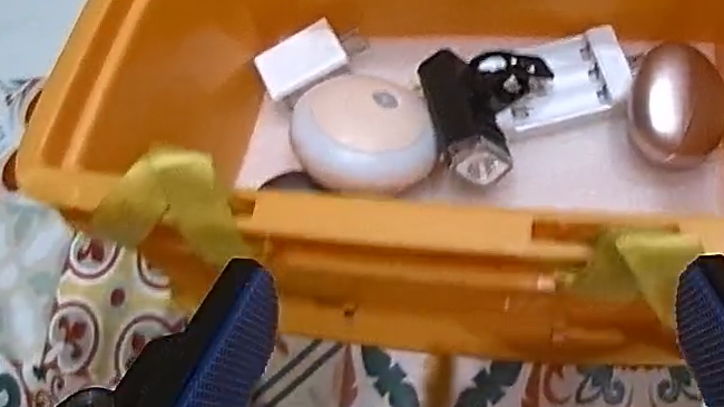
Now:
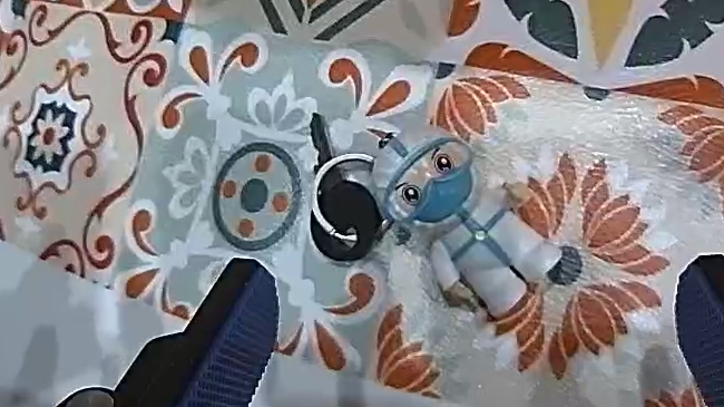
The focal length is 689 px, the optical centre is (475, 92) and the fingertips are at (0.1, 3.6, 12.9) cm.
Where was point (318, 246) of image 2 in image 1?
out of view
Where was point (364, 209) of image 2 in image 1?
out of view
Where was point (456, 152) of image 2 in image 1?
out of view
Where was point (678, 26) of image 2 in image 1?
[483, 391]
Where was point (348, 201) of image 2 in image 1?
out of view
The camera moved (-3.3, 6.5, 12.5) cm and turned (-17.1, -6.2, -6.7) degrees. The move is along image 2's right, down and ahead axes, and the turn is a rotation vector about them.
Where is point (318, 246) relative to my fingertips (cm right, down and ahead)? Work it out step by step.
Same point in image 1: out of view, so can't triangulate
Depth by eye ≈ 19.0 cm
Right of the camera ≈ -4.5 cm
Down from the camera ≈ 4.4 cm
Offset = (right, down, depth) - fingertips = (-4.5, 4.4, 19.0) - (0.1, 3.6, 12.9) = (-4.6, 0.8, 6.1) cm
Between the fingers? no
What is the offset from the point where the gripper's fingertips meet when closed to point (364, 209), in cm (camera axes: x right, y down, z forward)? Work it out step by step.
Same point in image 1: out of view, so can't triangulate
Depth by eye ≈ 18.5 cm
Right of the camera = (x - centre x) × depth / focal length = (364 - 475) × 18.5 / 689 = -3.0 cm
Down from the camera = (y - centre y) × depth / focal length = (209 - 92) × 18.5 / 689 = 3.1 cm
Offset = (right, down, depth) - fingertips = (-3.0, 3.1, 18.5) - (0.1, 3.6, 12.9) = (-3.1, -0.5, 5.6) cm
Between the fingers? no
